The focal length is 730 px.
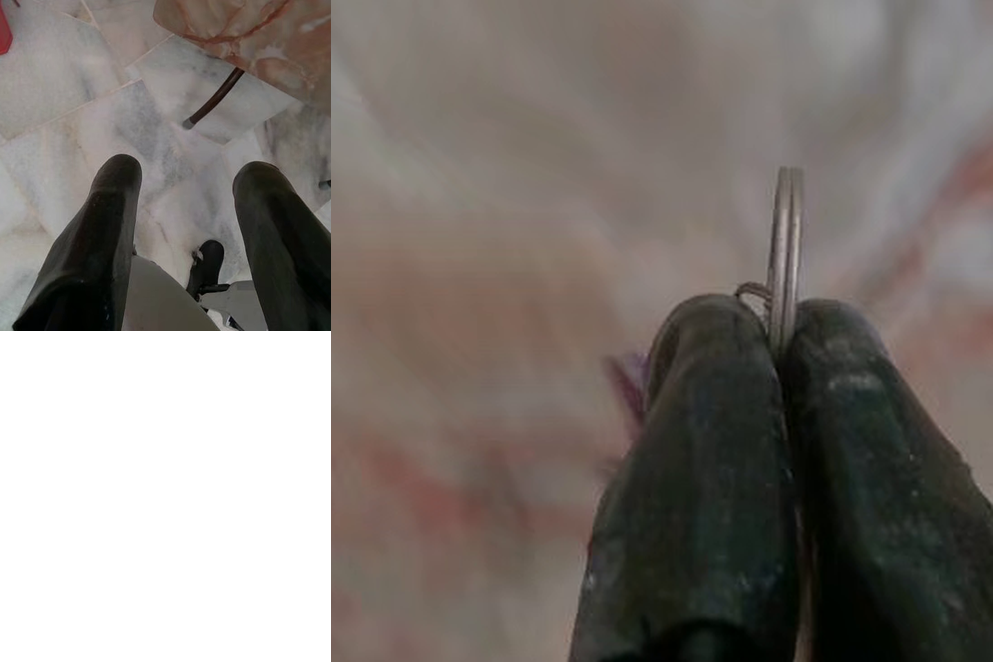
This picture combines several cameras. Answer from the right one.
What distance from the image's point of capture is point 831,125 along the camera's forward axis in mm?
202

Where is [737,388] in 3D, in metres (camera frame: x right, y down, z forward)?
(0.007, 0.005, 0.068)

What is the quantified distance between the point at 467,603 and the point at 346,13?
26.5 centimetres

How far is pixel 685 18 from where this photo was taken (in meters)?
0.167

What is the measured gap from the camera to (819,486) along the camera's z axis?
0.210ft

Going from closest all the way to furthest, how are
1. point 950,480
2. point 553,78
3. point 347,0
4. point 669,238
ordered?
1. point 950,480
2. point 347,0
3. point 553,78
4. point 669,238

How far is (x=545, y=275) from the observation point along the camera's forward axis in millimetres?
211

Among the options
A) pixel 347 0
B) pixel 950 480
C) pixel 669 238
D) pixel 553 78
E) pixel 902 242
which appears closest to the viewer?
pixel 950 480

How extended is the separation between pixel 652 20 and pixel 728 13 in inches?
0.75

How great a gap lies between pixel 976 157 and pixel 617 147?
124mm

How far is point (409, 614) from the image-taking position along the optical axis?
0.327 meters

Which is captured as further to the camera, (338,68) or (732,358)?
(338,68)

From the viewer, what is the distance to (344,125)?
0.163 m

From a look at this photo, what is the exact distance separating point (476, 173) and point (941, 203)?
0.507 ft

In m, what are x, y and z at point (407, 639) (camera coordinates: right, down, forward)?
(-0.115, 0.139, 0.342)

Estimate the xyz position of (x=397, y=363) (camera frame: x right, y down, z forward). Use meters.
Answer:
(-0.078, 0.009, 0.219)

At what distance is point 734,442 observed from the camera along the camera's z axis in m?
0.063

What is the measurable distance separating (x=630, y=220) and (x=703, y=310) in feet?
0.401

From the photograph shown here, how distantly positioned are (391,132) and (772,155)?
10.1cm

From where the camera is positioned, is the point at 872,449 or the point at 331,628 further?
the point at 331,628

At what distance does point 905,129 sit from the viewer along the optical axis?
21.2 cm

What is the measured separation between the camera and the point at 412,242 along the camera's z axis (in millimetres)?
191

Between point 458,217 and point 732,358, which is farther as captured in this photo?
point 458,217
